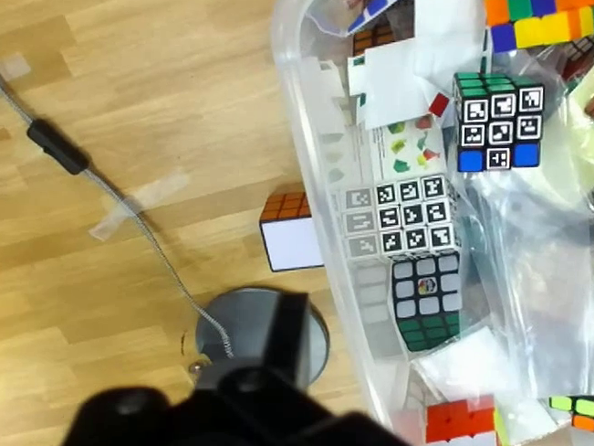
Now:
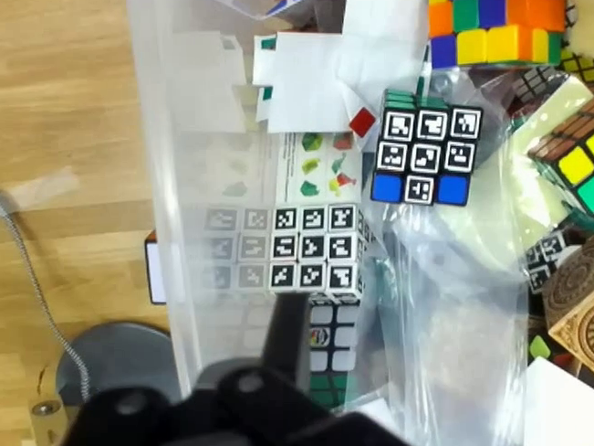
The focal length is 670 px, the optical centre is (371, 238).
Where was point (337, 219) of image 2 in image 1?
[429, 189]
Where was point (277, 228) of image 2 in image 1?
[380, 203]
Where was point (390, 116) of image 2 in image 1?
[468, 104]
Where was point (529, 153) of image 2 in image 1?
[586, 109]
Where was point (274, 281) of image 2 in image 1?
[385, 247]
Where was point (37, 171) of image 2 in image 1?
[154, 174]
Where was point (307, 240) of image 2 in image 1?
[407, 210]
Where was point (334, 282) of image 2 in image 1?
[435, 242]
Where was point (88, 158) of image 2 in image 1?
[194, 157]
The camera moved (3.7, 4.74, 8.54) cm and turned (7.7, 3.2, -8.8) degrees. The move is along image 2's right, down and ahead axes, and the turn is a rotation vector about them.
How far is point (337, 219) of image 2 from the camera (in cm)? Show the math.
Match in image 1: (429, 189)
Lens distortion: small
With the camera's turn undone = (429, 189) rotated by (-7.7, -3.2, 8.8) degrees = (391, 285)
Disparity in y = 285 - 219 = 66 px
Pixels from centre = 285 - 238 = 47 px
Depth = (focal length * move down - pixels from centre * move ahead) / disparity = (670 * 4.74 - 47 * 8.54) / 66 = (3175.8 - 401.38) / 66 = 2774.42 / 66 = 42.0 cm
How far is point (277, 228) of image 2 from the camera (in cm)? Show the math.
Match in image 1: (380, 203)
Lens distortion: small
With the camera's turn undone = (380, 203) rotated by (-7.7, -3.2, 8.8) degrees = (341, 292)
Disparity in x = 341 - 277 = 64 px
Pixels from centre = 341 - 371 = -30 px
Depth = (focal length * move right - pixels from centre * move ahead) / disparity = (670 * 3.7 - (-30) * 8.54) / 64 = (2479 - (-256.2)) / 64 = 2735.2 / 64 = 42.7 cm
